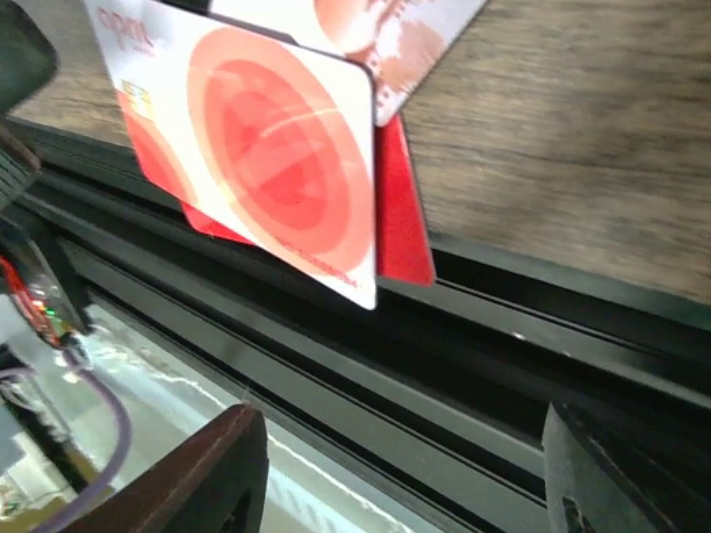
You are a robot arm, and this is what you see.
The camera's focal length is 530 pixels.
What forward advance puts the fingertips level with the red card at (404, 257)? approximately 0.020 m
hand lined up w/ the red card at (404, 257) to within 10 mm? nope
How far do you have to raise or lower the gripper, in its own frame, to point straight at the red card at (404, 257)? up: 0.026 m
